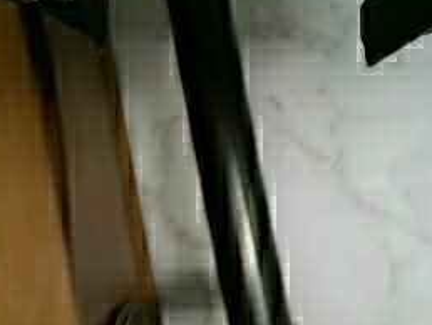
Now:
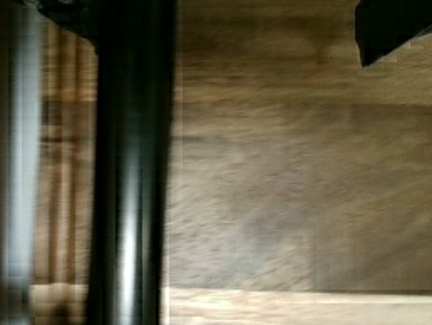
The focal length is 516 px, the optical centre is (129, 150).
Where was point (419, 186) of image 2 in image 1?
out of view
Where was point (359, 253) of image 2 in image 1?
out of view
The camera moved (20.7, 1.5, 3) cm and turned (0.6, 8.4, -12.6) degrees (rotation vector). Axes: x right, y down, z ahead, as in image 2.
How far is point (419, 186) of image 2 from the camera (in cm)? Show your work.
Match in image 1: out of view, so can't triangulate
Estimated depth ≈ 20.3 cm
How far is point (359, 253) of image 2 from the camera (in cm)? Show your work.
Match in image 1: out of view, so can't triangulate
Estimated depth ≈ 20.2 cm
